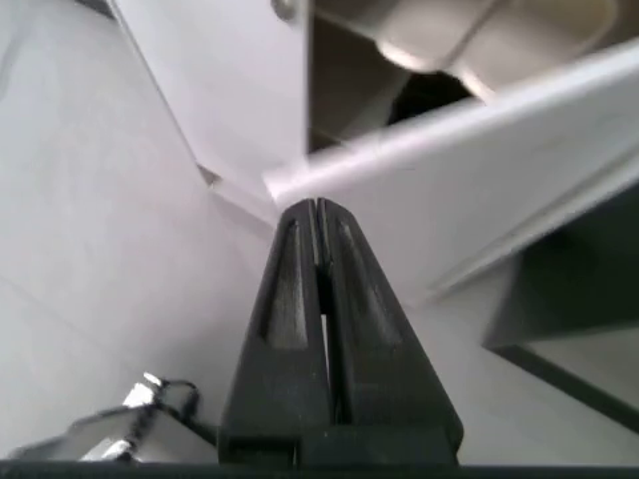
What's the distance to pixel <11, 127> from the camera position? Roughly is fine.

roughly 116 centimetres

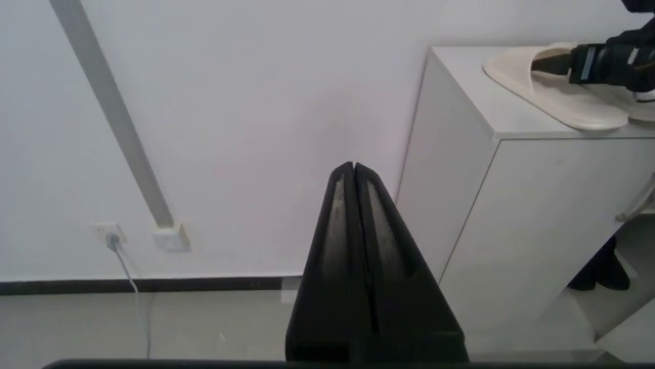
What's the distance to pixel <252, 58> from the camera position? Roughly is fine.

roughly 63 centimetres

